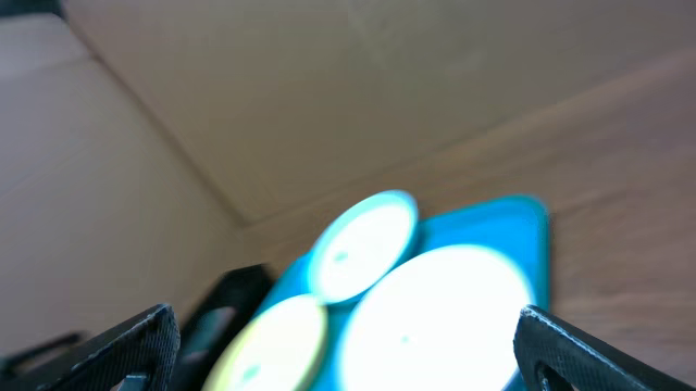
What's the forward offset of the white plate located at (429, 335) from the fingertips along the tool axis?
16.7 centimeters

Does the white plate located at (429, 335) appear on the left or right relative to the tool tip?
right

